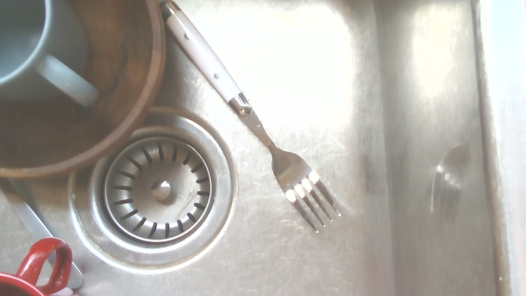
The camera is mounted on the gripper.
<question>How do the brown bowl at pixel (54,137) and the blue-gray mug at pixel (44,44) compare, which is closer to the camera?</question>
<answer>the blue-gray mug</answer>
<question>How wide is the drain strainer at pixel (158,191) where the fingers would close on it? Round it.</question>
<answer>about 8 centimeters</answer>
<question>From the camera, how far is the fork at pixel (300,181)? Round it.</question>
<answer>about 41 centimeters</answer>
